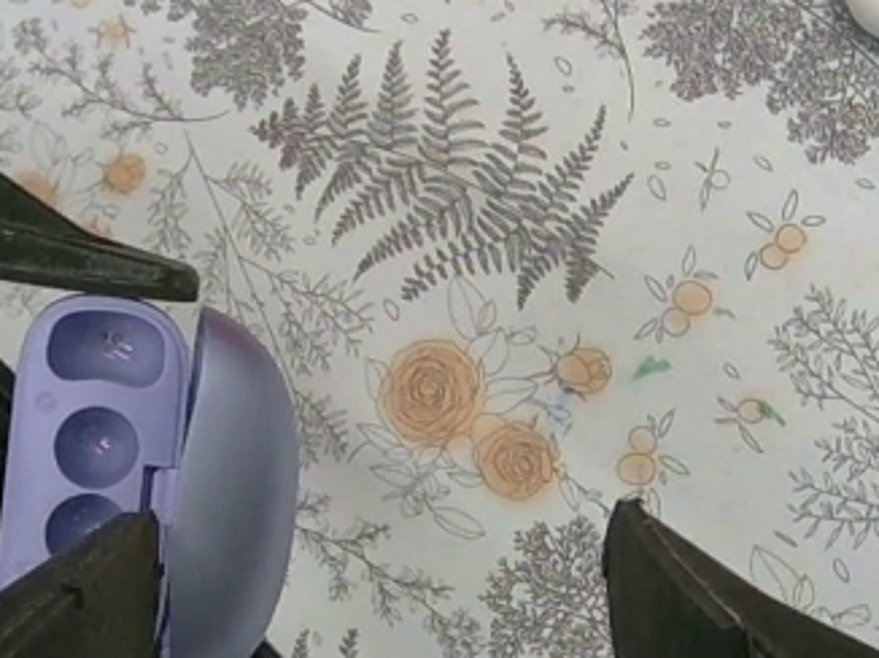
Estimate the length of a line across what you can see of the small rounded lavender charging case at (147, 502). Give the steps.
Actual size ~ 4.7 cm
Edge pixels: (4, 488), (293, 517)
Size in pixels = sqrt((293 - 4)**2 + (517 - 488)**2) = 290 px
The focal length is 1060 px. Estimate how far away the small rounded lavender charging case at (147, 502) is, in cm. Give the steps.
Distance = focal length * actual size / size in pixels = 1060 * 4.7 / 290 = 17.2 cm
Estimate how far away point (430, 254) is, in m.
0.40
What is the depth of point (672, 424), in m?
0.36
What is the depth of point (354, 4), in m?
0.42
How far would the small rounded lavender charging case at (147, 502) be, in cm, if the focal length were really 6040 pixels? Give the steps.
Distance = focal length * actual size / size in pixels = 6040 * 4.7 / 290 = 97.9 cm
